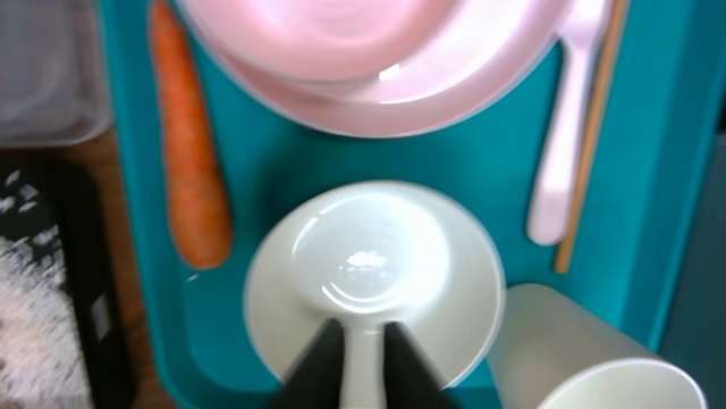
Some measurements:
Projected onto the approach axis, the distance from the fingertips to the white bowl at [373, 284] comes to 9 centimetres.
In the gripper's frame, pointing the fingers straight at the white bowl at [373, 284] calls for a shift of 1 centimetre right and 5 centimetres down.
